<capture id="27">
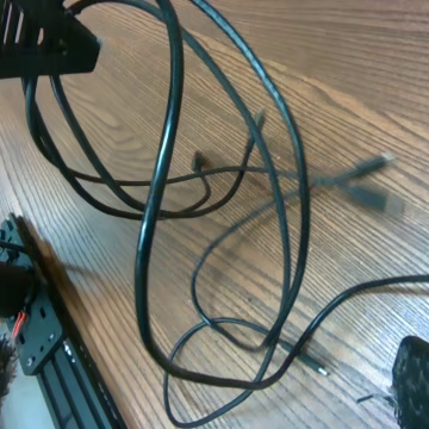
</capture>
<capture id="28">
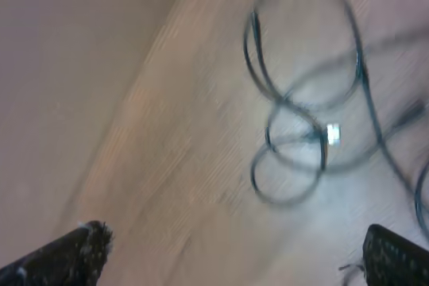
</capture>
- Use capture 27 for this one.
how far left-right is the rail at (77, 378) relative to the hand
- Left by 132 mm.
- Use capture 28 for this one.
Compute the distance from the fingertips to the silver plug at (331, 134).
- About 252 mm.
